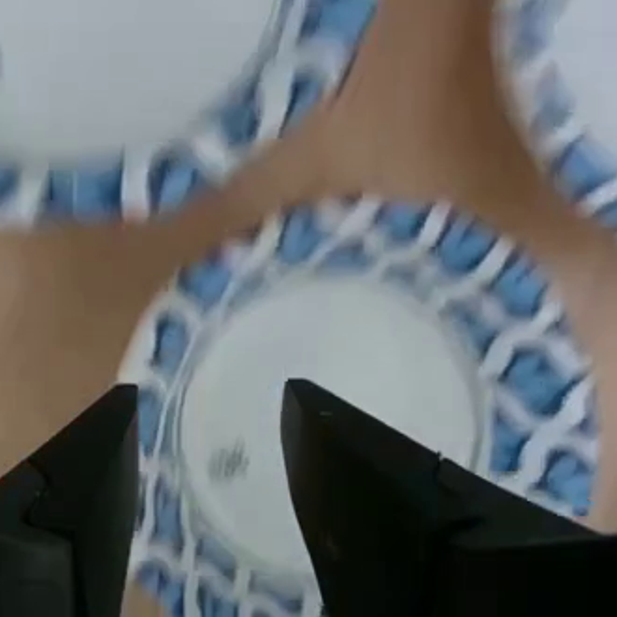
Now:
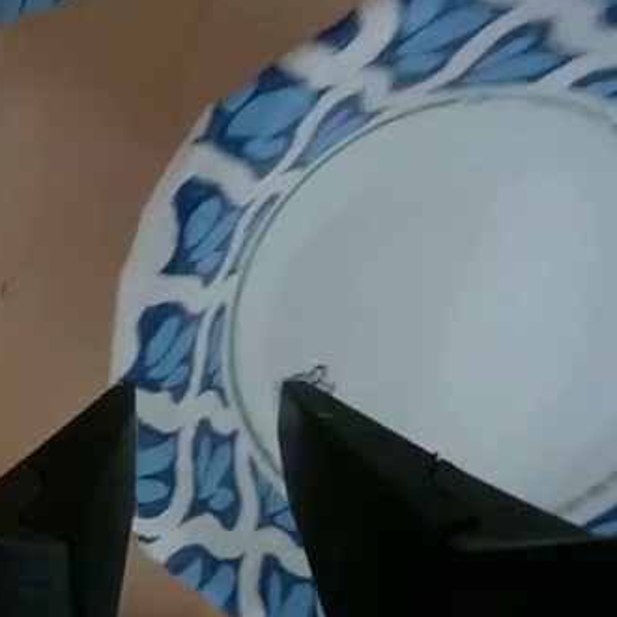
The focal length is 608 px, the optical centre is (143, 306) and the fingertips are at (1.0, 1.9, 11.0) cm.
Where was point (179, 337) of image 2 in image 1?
[151, 411]
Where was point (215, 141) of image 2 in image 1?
[182, 286]
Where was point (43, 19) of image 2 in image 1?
[77, 234]
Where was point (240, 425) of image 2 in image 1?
[182, 485]
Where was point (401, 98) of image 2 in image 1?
[286, 277]
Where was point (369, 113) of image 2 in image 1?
[268, 284]
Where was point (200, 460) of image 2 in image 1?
[159, 503]
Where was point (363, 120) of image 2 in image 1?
[265, 288]
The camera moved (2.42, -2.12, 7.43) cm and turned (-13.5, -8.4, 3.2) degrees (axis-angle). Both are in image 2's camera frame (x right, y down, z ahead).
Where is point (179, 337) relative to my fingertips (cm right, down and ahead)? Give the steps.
In image 1: (151, 411)
Lens distortion: small
Corrected for the turn = (151, 411) rotated by (13.5, 8.4, -3.2) degrees = (243, 264)
Parallax in y = 264 - 337 = -73 px
Pixels from centre = 264 - 306 = -42 px
Depth = (focal length * move down - pixels from centre * move ahead) / parallax = (608 * (-2.12) - (-42) * 7.43) / (-73) = (-1288.96 - (-312.06)) / (-73) = -976.9 / (-73) = 13.4 cm
Right of the camera = (x - centre x) * depth / focal length = (179 - 143) * 13.4 / 608 = 0.8 cm
Down from the camera = (y - centre y) * depth / focal length = (337 - 306) * 13.4 / 608 = 0.7 cm
Offset = (right, down, depth) - fingertips = (0.8, 0.7, 13.4) - (1.0, 1.9, 11.0) = (-0.2, -1.2, 2.4) cm
Between the fingers? no
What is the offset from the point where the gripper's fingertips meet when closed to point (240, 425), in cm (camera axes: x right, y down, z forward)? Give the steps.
In image 1: (182, 485)
Lens distortion: small
Corrected for the turn = (182, 485) rotated by (13.5, 8.4, -3.2) degrees = (276, 334)
Parallax in y = 334 - 425 = -91 px
Pixels from centre = 334 - 306 = 28 px
Depth = (focal length * move down - pixels from centre * move ahead) / parallax = (608 * (-2.12) - 28 * 7.43) / (-91) = (-1288.96 - 208.04) / (-91) = -1497 / (-91) = 16.5 cm
Right of the camera = (x - centre x) * depth / focal length = (240 - 143) * 16.5 / 608 = 2.6 cm
Down from the camera = (y - centre y) * depth / focal length = (425 - 306) * 16.5 / 608 = 3.2 cm
Offset = (right, down, depth) - fingertips = (2.6, 3.2, 16.5) - (1.0, 1.9, 11.0) = (1.6, 1.3, 5.5) cm
Between the fingers? no
